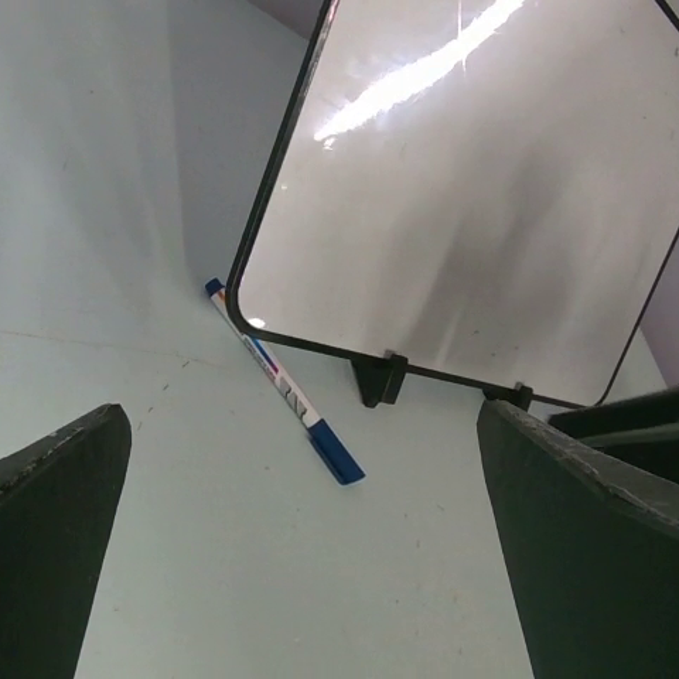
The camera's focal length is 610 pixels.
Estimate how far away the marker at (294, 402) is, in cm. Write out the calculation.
Actual span ≈ 14.0 cm
Edge pixels: (207, 286), (354, 481)
Span in pixels = √((354 - 207)² + (481 - 286)²) = 244 px
Depth = focal length × actual span / span in pixels = 610 × 14.0 / 244 = 35.0 cm
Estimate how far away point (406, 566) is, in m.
0.351
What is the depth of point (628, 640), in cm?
8.0
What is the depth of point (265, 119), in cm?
47.6
